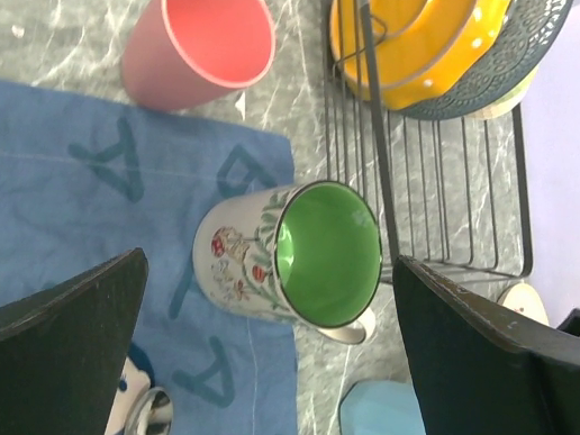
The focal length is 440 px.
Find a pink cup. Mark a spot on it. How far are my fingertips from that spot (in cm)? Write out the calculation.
Where the fingertips would meet: pixel (267, 263), depth ≈ 14.9 cm
Pink cup: pixel (202, 39), depth ≈ 32.5 cm
Forward = object depth − fingertip depth = 32.5 − 14.9 = 17.6 cm
Right of the fingertips ≈ -5.5 cm
Down from the fingertips ≈ -14.4 cm
Straight-line distance = √(forward² + right² + down²) = √(17.6² + (-5.5)² + (-14.4)²) = 23.4 cm
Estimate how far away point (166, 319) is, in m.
0.329
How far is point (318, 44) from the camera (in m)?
0.468
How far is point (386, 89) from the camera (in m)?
0.397
